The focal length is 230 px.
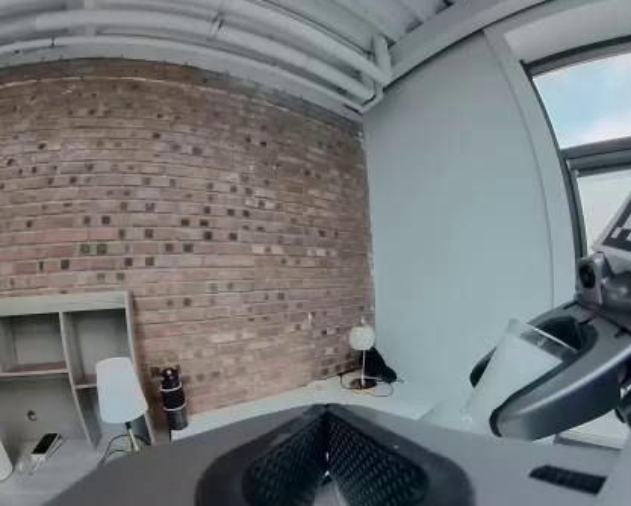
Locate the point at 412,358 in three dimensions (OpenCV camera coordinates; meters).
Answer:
(0.598, 0.630, 1.226)

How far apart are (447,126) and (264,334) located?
60.93 inches

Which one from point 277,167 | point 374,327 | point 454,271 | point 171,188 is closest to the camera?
point 171,188

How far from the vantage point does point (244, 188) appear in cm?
112.4

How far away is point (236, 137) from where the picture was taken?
114.0cm

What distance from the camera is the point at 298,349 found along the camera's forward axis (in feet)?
3.755

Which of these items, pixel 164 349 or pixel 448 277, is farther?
pixel 448 277

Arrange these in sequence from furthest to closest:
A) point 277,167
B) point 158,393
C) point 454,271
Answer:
point 277,167 → point 454,271 → point 158,393

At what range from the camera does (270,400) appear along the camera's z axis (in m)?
0.959

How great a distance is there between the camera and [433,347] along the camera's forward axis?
44.72 inches

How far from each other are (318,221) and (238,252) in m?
0.502

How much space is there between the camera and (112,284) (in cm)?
74.8

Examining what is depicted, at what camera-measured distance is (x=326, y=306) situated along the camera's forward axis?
1283 mm

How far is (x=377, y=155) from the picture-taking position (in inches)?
62.42

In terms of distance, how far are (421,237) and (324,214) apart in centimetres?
58.8

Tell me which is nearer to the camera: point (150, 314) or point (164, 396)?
point (164, 396)

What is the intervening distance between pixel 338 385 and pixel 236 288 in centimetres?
74.8

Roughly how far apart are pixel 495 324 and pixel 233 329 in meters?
1.273

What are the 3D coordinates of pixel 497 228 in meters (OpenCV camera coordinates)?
(0.884, -0.158, 0.956)

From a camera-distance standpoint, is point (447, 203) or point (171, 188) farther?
point (447, 203)

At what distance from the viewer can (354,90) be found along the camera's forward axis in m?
1.294

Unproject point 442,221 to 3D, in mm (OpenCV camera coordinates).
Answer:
(704, -193, 1190)

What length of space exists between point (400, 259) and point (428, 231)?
253 mm
